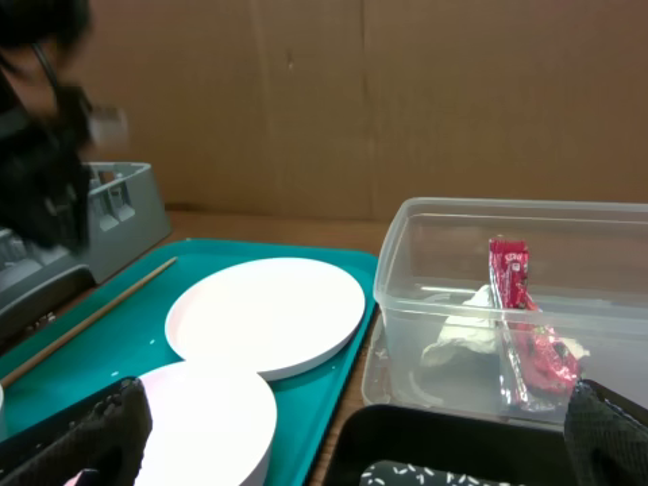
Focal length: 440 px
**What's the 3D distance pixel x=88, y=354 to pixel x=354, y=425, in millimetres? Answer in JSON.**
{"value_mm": 276}

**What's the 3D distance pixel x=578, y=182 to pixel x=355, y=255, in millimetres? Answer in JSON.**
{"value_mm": 295}

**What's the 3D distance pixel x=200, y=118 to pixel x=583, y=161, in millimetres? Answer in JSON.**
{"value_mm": 525}

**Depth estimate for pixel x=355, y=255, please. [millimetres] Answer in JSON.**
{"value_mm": 514}

